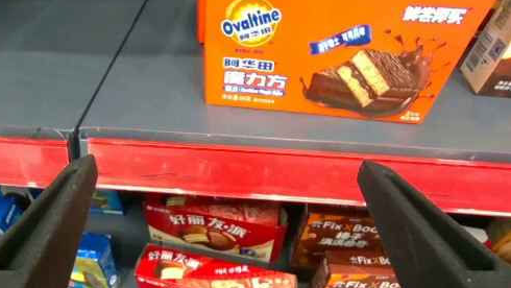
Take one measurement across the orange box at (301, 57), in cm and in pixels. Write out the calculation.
Real span ~ 16.9 cm
Edges: (203, 57), (460, 57)
Span in pixels = 460 - 203 = 257 px
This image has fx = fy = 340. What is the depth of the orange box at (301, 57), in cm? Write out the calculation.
Depth = focal length * real span / span in pixels = 340 * 16.9 / 257 = 22.4 cm
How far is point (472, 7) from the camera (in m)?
0.196
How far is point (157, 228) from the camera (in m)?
0.635
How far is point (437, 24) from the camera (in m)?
0.206
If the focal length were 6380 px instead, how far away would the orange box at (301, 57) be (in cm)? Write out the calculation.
Depth = focal length * real span / span in pixels = 6380 * 16.9 / 257 = 419.5 cm
